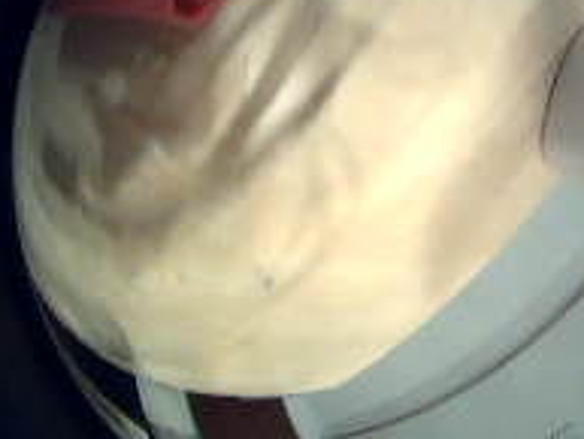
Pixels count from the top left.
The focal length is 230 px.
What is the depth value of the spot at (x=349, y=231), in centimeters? Close to 12.9 centimeters.
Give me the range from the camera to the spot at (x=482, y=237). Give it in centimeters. 17.3 centimeters or so.
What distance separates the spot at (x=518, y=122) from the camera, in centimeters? About 8.4 centimeters.
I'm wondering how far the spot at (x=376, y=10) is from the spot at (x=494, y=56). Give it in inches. It's about 2.7 inches.
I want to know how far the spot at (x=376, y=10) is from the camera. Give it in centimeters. 5.4 centimeters from the camera.
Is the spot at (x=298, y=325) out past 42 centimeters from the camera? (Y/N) N.
